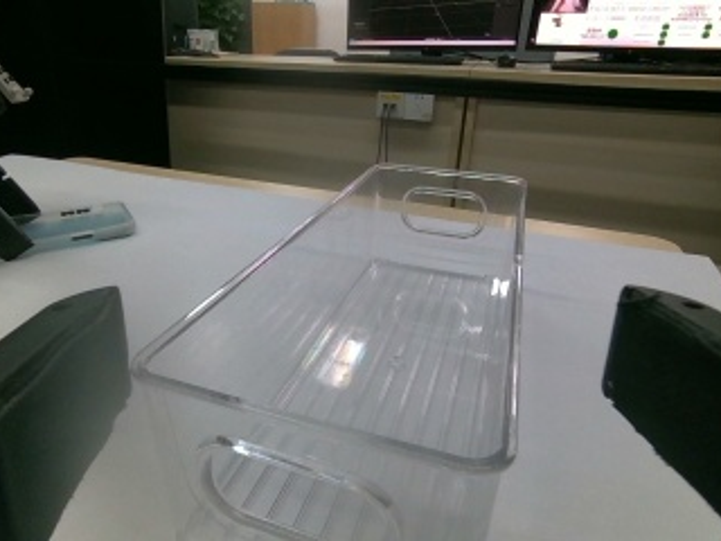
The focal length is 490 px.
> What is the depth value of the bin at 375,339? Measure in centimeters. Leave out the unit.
27.8
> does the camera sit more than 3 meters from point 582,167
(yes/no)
No
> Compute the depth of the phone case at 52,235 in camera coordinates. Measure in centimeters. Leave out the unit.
37.7
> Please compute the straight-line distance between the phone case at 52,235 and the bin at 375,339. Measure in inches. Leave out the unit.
11.2
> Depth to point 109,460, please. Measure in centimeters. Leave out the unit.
19.1
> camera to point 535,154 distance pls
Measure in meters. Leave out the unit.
1.477
